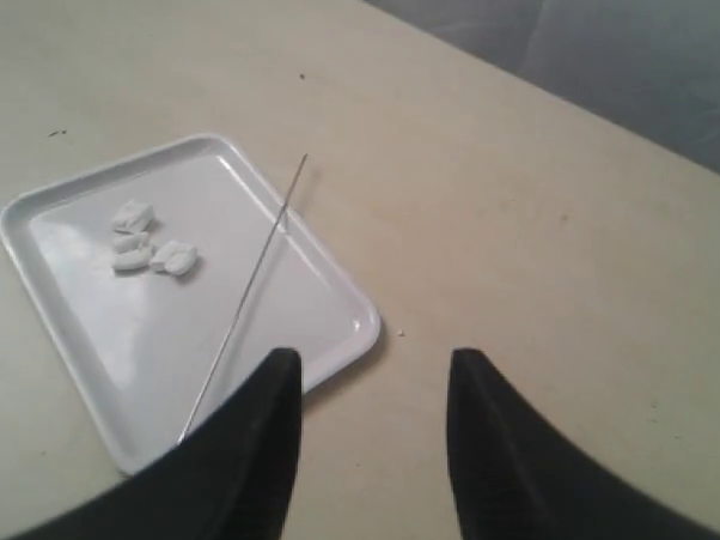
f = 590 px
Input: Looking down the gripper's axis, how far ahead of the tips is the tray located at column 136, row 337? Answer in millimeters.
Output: 256
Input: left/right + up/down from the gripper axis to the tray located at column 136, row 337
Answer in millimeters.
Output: left: 163 / down: 136
